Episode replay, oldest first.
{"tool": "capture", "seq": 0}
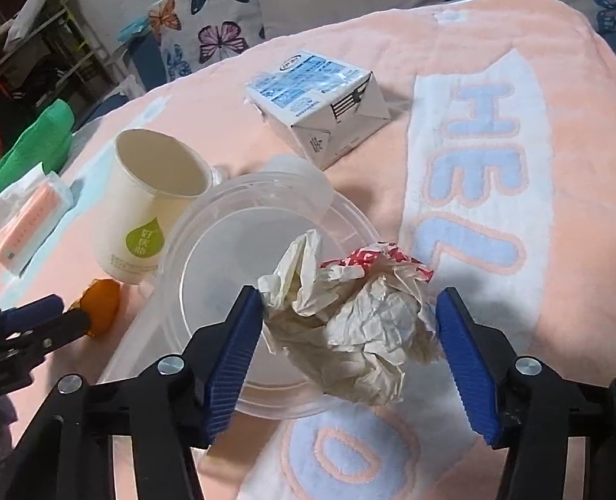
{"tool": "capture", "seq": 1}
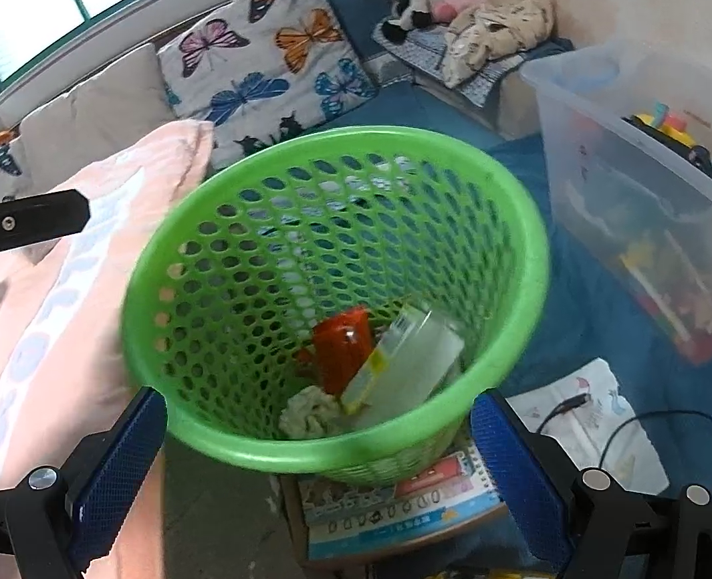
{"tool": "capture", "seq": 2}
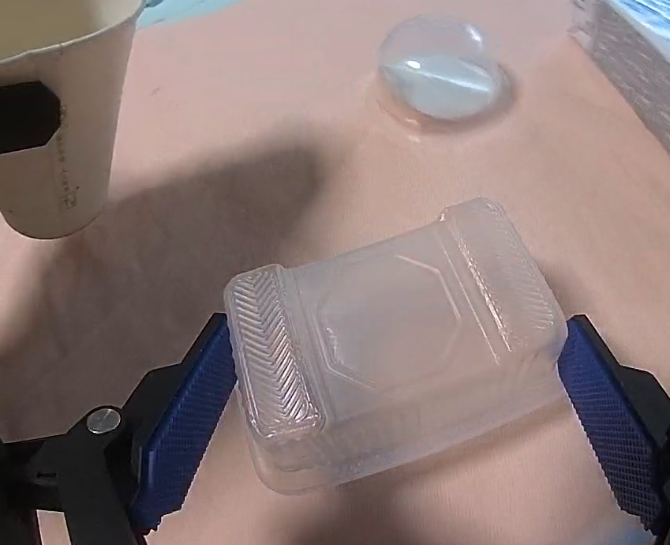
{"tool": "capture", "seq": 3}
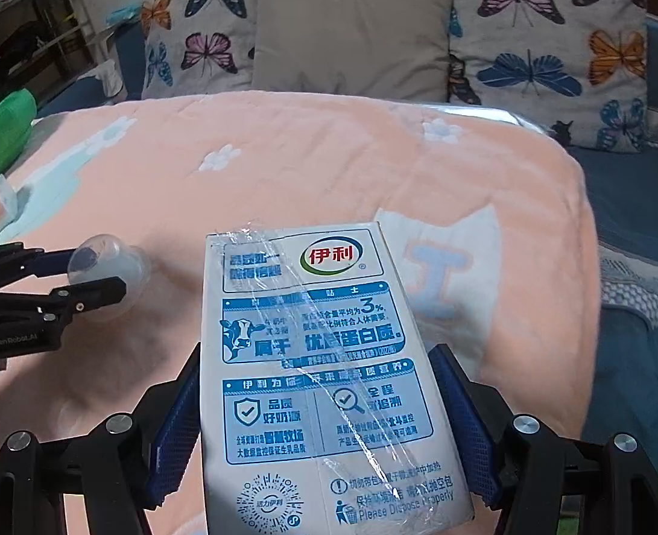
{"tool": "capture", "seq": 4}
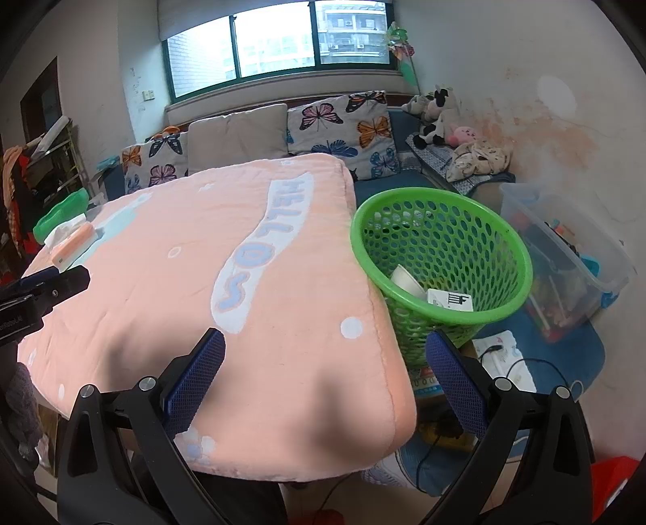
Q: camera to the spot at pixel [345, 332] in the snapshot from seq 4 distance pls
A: 0.220 m
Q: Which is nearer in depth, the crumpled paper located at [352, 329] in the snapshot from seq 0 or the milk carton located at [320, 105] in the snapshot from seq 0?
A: The crumpled paper
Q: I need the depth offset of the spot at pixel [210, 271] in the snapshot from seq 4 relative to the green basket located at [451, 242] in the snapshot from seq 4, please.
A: -0.127 m
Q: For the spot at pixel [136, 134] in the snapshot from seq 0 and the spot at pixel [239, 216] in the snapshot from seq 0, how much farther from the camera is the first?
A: 0.054 m
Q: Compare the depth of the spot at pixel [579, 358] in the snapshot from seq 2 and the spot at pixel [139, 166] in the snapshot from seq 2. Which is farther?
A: The spot at pixel [139, 166] in the snapshot from seq 2
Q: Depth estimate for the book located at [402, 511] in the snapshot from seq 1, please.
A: 0.354 m
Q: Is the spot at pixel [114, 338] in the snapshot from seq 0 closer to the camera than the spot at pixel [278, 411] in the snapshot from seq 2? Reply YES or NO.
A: NO
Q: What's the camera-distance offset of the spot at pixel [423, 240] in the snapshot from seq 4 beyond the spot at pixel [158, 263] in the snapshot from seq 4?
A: 0.128 m
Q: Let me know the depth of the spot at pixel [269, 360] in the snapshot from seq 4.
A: 0.204 m
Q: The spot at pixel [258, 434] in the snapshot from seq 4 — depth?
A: 0.152 m
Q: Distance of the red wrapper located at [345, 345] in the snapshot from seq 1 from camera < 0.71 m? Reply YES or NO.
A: YES
